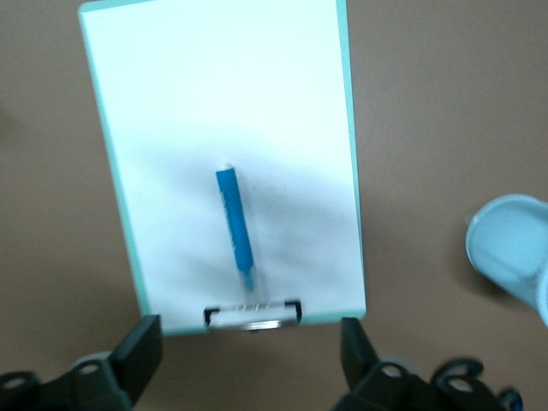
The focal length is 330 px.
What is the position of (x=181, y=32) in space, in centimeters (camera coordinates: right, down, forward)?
(-8.0, -14.8, 27.8)

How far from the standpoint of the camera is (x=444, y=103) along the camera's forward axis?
283 mm

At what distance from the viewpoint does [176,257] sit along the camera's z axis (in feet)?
1.044

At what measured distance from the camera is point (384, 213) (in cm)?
30.4

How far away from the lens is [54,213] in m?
0.315

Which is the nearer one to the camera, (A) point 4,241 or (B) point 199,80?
(B) point 199,80

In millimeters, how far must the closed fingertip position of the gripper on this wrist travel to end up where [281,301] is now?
163

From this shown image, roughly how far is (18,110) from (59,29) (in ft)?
0.269

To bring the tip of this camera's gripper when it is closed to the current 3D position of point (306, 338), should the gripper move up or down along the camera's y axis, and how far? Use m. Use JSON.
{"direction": "down", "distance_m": 0.073}

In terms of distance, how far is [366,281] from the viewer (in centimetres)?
31.8

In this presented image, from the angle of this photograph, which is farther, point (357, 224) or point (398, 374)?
point (357, 224)

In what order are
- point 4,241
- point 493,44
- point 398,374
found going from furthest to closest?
point 4,241 → point 493,44 → point 398,374

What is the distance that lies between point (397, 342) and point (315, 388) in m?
0.098

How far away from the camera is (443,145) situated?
0.290 meters

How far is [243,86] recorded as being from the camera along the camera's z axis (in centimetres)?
28.5

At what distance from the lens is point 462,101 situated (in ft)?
0.926

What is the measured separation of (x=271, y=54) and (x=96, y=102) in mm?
161

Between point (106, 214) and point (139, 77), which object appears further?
point (106, 214)

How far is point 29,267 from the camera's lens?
32.8 centimetres

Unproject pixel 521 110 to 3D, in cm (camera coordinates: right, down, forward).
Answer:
(21.1, -8.3, 28.2)

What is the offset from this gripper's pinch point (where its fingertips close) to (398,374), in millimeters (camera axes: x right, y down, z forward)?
(50, -7, -60)

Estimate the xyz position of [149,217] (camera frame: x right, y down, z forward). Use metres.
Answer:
(-0.119, 0.010, 0.312)

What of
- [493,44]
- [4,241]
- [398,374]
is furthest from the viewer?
[4,241]

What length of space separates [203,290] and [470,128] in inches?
11.27

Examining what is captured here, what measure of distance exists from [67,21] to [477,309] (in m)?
0.457

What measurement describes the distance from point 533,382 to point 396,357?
0.140 meters

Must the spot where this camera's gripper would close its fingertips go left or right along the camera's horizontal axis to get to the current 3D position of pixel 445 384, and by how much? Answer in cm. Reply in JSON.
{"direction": "right", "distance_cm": 6.2}
